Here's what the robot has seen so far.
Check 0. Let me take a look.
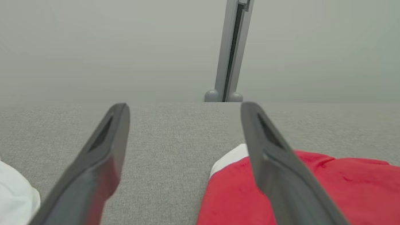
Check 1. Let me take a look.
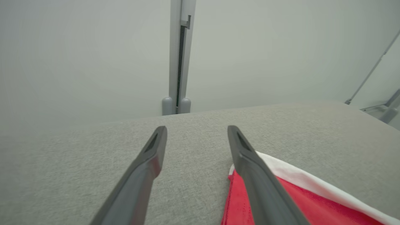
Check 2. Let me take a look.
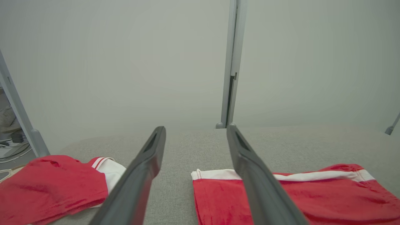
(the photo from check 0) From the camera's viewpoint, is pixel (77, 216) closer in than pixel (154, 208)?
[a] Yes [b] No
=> [a] Yes
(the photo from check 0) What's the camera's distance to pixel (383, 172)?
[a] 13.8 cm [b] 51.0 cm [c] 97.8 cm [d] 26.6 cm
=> [d] 26.6 cm
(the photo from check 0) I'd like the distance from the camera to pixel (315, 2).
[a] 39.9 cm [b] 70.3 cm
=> [b] 70.3 cm
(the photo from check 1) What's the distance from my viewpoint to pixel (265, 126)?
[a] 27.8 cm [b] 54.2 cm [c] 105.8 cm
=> [a] 27.8 cm
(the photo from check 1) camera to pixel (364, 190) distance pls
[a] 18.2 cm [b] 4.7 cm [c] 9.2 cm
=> [a] 18.2 cm
